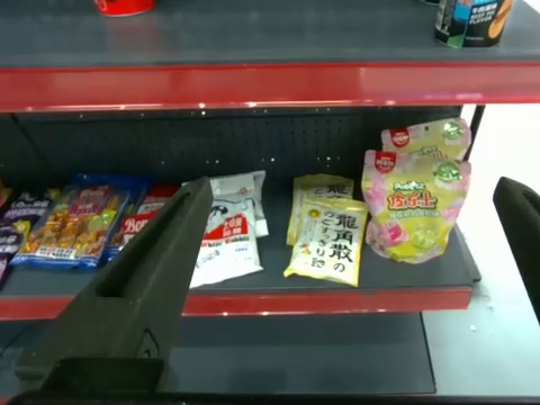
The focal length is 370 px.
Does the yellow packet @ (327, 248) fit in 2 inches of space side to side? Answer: No.
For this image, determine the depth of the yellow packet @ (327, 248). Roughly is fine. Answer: 0.68 meters.
